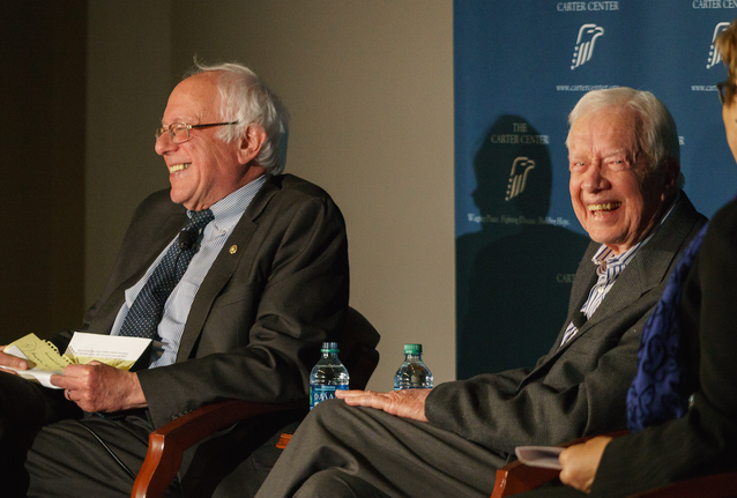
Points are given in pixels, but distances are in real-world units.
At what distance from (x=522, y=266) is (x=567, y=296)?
0.24 metres

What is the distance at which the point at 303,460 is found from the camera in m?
3.87

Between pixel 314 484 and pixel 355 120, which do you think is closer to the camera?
pixel 314 484

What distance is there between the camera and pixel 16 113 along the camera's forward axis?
851 cm

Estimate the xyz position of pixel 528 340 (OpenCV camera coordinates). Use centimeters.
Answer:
(62, 36, 657)

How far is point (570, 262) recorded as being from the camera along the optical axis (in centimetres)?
646

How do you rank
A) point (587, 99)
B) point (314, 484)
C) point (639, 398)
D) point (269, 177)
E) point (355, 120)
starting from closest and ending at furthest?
point (639, 398), point (314, 484), point (587, 99), point (269, 177), point (355, 120)

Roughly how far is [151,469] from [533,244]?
276 centimetres

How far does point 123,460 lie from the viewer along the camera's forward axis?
4724mm

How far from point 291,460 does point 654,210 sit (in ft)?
3.91

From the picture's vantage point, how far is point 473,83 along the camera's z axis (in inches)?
266

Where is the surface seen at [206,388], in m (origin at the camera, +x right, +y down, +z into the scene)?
(-0.44, 0.38, 4.58)

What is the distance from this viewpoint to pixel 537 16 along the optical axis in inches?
259

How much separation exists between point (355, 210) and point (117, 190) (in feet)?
5.59

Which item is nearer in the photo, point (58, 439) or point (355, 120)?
point (58, 439)

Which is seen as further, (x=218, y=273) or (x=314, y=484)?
(x=218, y=273)

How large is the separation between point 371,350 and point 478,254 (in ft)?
5.14

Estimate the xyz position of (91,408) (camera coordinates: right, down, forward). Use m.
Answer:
(-0.76, 0.44, 4.61)

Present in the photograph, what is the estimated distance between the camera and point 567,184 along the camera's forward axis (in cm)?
640

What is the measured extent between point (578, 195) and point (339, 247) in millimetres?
934

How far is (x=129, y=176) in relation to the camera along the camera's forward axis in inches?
348

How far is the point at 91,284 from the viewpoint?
9010mm

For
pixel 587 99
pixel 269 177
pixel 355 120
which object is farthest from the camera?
pixel 355 120
